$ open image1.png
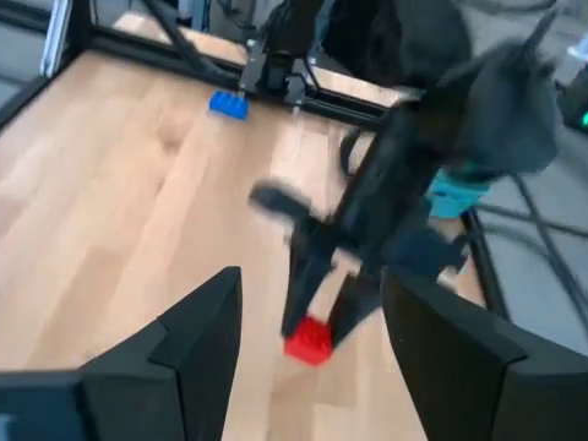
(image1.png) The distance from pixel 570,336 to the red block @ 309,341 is one hundred eighty-three centimetres.
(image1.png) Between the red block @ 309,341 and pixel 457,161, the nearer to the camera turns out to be pixel 457,161.
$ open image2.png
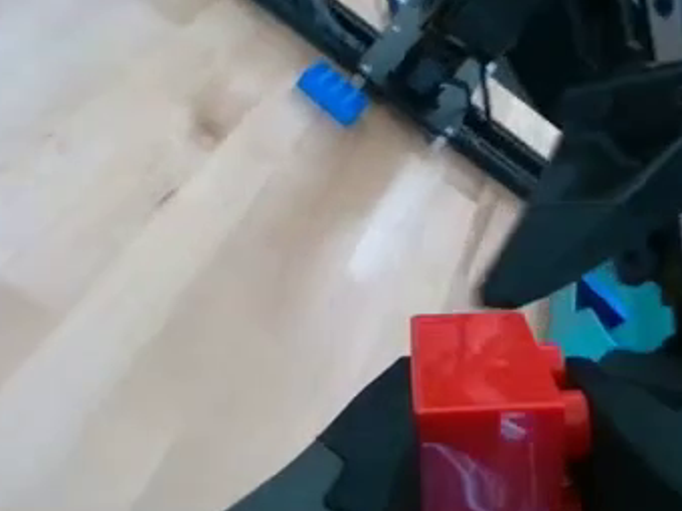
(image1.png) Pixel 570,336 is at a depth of one hundred sixty-nine centimetres.
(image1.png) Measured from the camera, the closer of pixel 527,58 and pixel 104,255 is pixel 527,58.
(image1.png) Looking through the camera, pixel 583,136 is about three hundred five centimetres away.
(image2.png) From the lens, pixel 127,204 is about forty-nine centimetres away.
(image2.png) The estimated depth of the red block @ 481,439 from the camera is nine centimetres.
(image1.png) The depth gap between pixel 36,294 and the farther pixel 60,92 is twenty-one centimetres.
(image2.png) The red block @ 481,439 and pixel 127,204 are forty-four centimetres apart.
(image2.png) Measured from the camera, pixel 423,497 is nine centimetres away.
